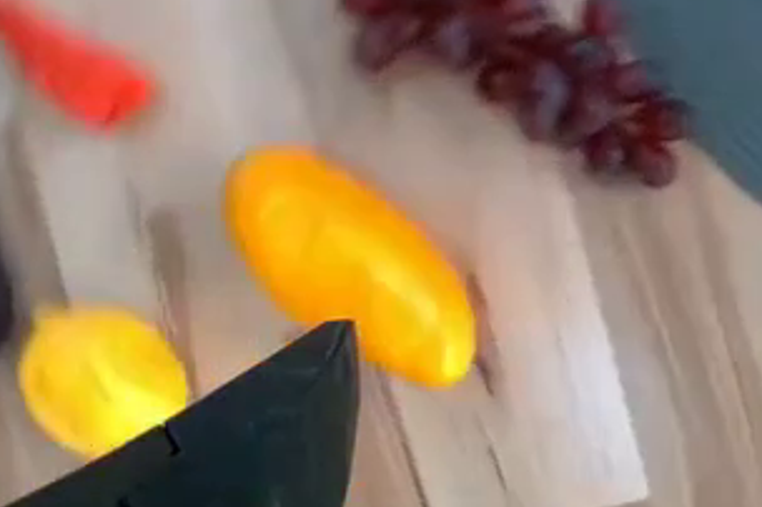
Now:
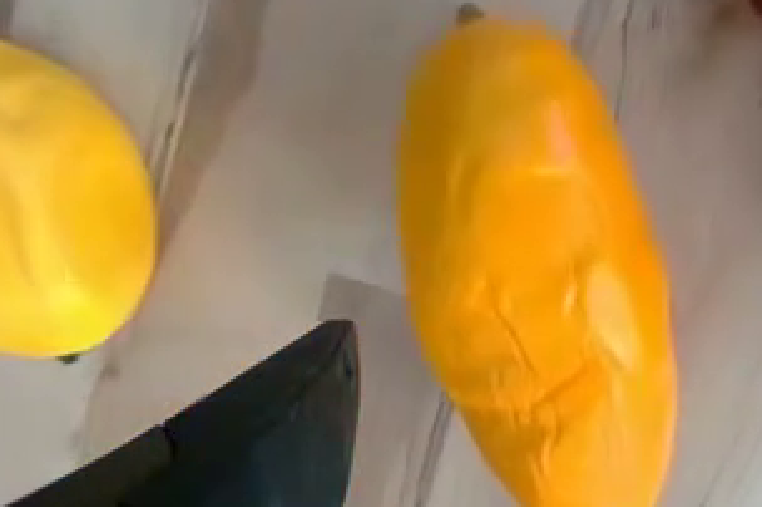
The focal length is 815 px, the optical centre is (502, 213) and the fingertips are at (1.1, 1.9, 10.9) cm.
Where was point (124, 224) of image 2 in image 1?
[151, 356]
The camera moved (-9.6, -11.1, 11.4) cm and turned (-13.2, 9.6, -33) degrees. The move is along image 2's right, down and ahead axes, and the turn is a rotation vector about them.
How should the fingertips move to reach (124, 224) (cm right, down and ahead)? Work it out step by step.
Same point in image 1: (151, 356)
Lens distortion: small
With the camera's turn undone = (151, 356) rotated by (13.2, -9.6, 33) degrees = (5, -98)
Parallax in y = -98 − 224 = -322 px
Pixels from centre = -98 − 213 = -311 px
Depth = (focal length × move down − pixels from centre × move ahead) / parallax = (815 × (-11.1) − (-311) × 11.4) / (-322) = (-9046.5 − (-3545.4)) / (-322) = -5501.1 / (-322) = 17.1 cm
Right of the camera = (x − centre x) × depth / focal length = (124 − 502) × 17.1 / 815 = -7.9 cm
Down from the camera = (y − centre y) × depth / focal length = (224 − 213) × 17.1 / 815 = 0.2 cm
Offset = (right, down, depth) − fingertips = (-7.9, 0.2, 17.1) − (1.1, 1.9, 10.9) = (-9.0, -1.7, 6.2) cm
Would closing now pinch that exact spot? no
